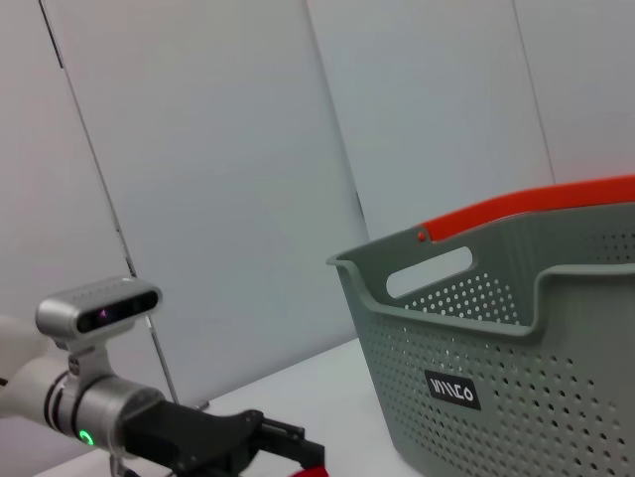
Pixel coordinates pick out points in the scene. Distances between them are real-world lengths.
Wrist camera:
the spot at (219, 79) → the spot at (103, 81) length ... 16.6 centimeters.
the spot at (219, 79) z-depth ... 91.8 centimeters.
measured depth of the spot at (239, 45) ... 92.6 centimeters.
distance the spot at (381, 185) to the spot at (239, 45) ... 30.6 centimeters.
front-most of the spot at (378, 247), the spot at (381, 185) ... The spot at (378, 247).
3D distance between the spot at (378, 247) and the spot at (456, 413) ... 20.8 centimeters.
